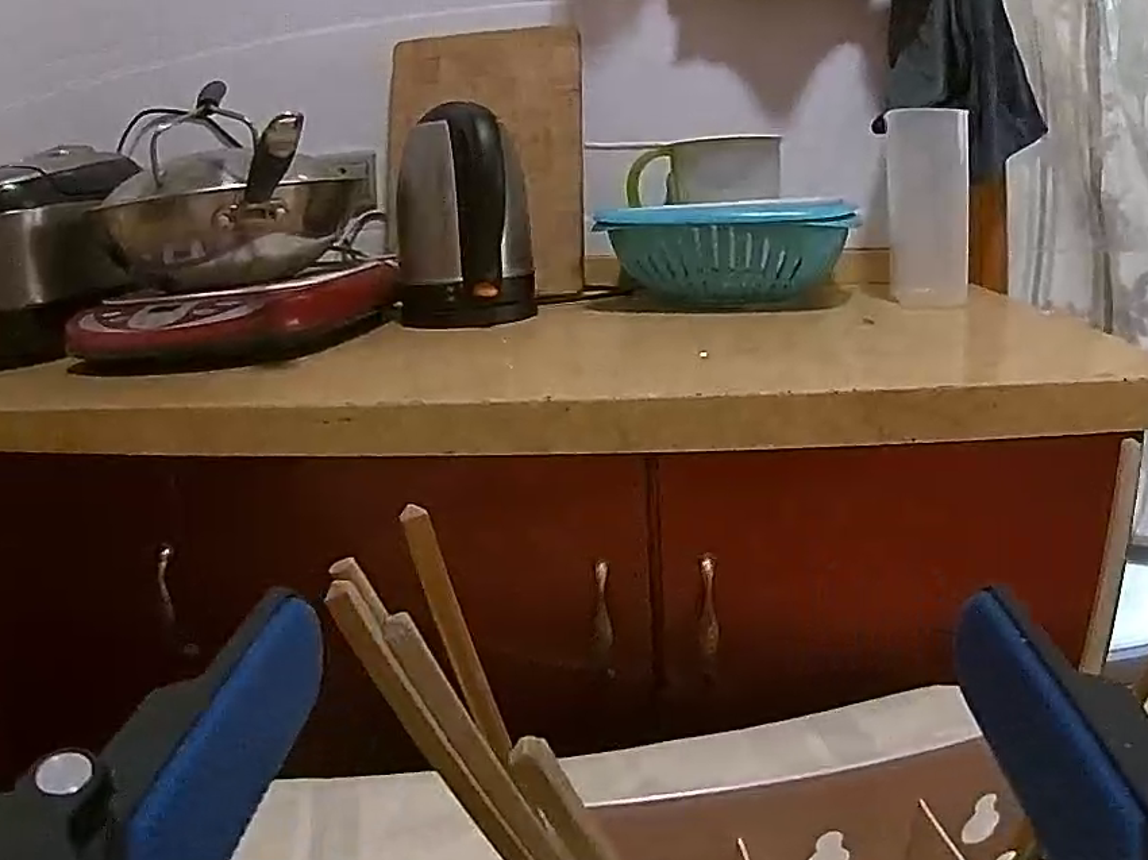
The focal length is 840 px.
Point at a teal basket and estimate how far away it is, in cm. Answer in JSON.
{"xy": [735, 253], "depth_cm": 81.5}
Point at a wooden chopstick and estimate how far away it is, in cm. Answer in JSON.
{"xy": [540, 776], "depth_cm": 16.7}
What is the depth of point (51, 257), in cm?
76.2
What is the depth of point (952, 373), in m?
0.550
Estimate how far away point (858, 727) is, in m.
0.489
